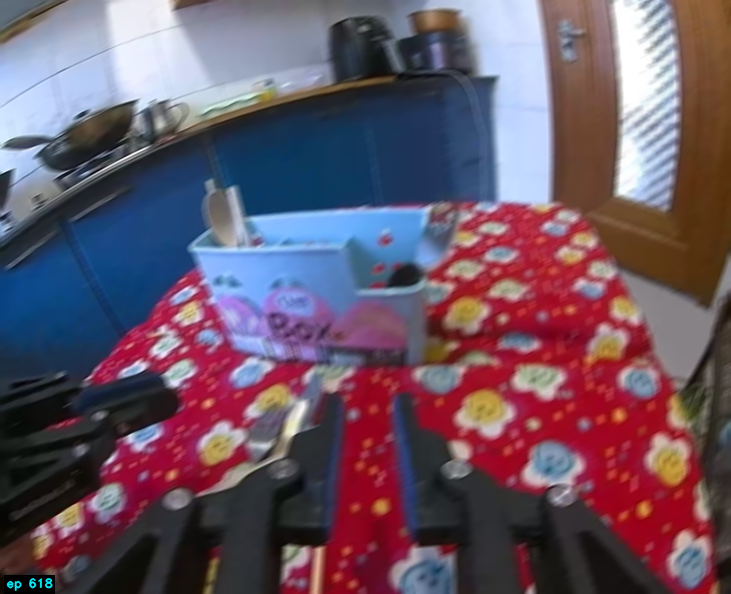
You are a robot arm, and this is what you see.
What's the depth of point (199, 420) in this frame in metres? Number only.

0.254

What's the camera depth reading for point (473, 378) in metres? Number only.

0.242

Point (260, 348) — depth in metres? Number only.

0.305

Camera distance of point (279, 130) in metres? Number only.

0.801

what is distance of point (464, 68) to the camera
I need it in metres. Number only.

1.210

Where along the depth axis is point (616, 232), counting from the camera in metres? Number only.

1.179

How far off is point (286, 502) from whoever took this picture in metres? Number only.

0.069

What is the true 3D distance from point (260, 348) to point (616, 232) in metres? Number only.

1.479

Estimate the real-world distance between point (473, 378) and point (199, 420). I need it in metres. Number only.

0.222

